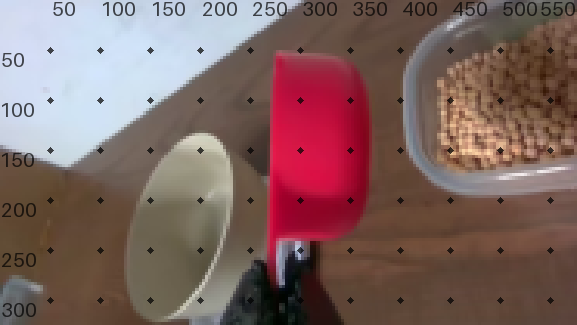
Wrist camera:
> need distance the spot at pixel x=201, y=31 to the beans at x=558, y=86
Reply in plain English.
Just about 47.3 cm.
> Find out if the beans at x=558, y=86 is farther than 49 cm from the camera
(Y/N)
N
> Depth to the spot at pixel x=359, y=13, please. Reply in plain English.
Approximately 44.7 cm.
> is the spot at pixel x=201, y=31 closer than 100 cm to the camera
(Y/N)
Y
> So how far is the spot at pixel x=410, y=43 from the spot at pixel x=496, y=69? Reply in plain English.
That's roughly 13.2 cm.
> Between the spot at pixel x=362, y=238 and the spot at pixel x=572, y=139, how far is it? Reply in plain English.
It's about 17.3 cm.
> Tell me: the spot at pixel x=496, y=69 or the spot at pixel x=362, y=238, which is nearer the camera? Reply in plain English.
Closer: the spot at pixel x=496, y=69
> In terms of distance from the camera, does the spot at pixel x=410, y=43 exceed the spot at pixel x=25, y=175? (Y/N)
N
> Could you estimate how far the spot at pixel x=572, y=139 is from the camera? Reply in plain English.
Its depth is about 21.5 cm.
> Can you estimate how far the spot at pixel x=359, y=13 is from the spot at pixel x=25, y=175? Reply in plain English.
92.2 cm or so.
